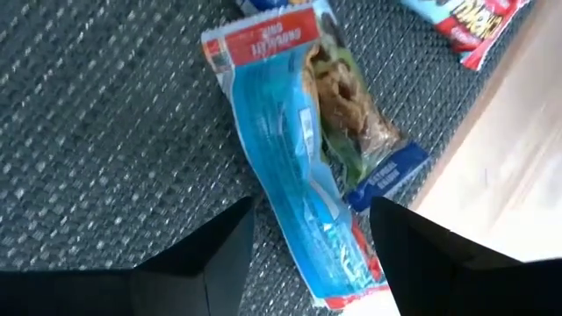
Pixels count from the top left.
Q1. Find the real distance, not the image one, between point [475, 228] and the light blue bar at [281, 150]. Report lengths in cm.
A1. 16.8

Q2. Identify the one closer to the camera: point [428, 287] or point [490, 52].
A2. point [428, 287]

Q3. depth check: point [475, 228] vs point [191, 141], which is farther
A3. point [475, 228]

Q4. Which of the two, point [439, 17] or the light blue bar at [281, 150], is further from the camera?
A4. point [439, 17]

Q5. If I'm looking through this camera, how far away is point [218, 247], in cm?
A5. 6.6

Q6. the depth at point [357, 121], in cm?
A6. 11.2

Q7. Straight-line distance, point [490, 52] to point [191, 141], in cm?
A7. 18.2

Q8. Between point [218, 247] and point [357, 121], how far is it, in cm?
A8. 7.3

